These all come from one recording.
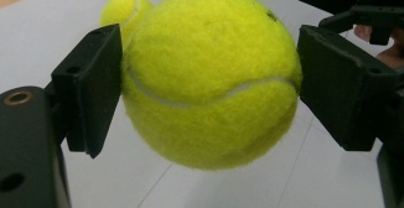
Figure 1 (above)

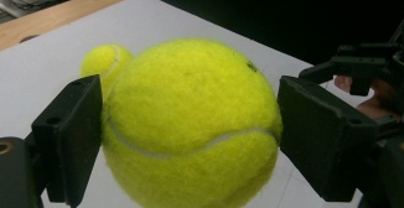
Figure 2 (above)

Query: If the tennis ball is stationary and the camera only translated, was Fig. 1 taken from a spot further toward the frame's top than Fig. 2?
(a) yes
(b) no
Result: (b) no
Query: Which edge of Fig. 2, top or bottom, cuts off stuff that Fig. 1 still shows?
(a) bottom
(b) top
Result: (a) bottom
